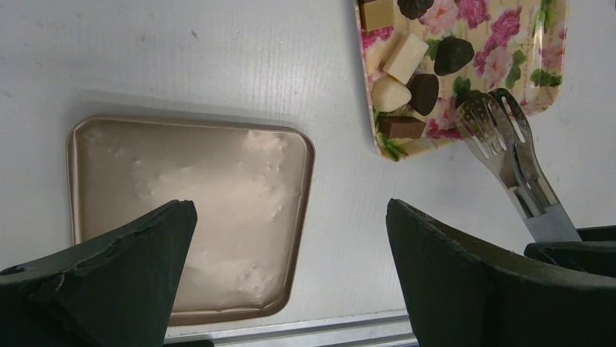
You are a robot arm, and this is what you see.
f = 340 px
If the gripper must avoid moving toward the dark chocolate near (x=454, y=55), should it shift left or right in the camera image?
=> left
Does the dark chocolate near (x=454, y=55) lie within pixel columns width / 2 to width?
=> yes
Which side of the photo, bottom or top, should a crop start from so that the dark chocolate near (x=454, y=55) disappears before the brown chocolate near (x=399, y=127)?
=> top
